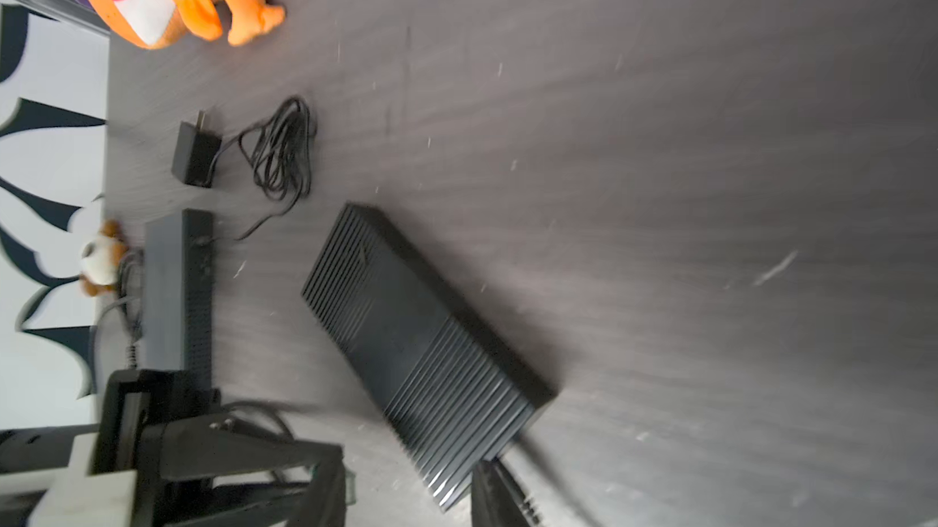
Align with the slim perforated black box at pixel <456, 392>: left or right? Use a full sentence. With the gripper as reference, the slim perforated black box at pixel <456, 392> sits to the right.
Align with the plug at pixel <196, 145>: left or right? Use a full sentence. With the gripper as reference, the plug at pixel <196, 145> sits to the left.
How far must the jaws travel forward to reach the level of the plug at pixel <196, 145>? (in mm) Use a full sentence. The forward offset of the plug at pixel <196, 145> from the gripper's fingertips along the gripper's pointing direction is 297 mm.
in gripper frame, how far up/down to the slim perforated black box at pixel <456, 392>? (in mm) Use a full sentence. The up/down offset of the slim perforated black box at pixel <456, 392> from the tool axis, in the tool frame, is 37 mm down.
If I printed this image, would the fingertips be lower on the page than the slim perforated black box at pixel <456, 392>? Yes.
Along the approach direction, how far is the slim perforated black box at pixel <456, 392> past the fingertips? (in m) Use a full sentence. The remaining forward travel before the fingers are even with the slim perforated black box at pixel <456, 392> is 0.064 m.
